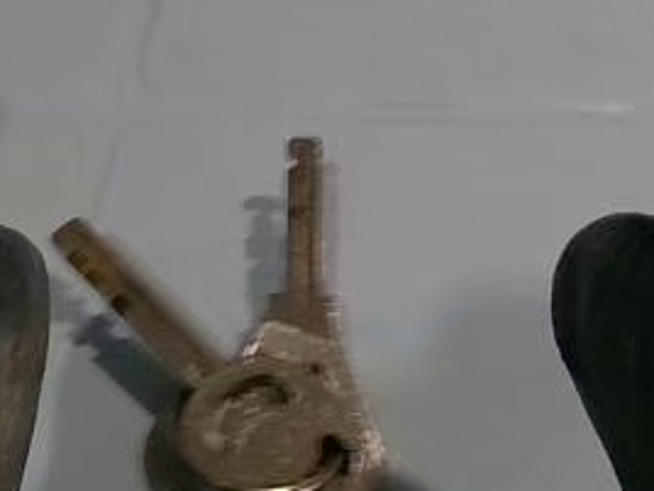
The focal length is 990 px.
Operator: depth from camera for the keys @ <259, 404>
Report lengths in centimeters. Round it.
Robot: Its depth is about 12 cm.
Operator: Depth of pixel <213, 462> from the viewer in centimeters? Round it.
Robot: 11 cm or so.
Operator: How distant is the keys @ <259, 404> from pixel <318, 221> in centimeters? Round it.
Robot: Estimated: 4 cm.
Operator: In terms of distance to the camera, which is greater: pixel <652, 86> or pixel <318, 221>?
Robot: It's pixel <652, 86>.
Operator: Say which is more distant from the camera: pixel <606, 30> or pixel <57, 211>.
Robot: It would be pixel <606, 30>.
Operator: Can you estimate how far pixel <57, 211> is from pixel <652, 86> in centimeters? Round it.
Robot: The distance is about 11 cm.
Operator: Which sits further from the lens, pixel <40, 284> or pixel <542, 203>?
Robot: The farther one is pixel <542, 203>.
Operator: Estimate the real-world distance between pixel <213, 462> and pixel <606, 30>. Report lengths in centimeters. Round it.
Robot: It's about 13 cm.
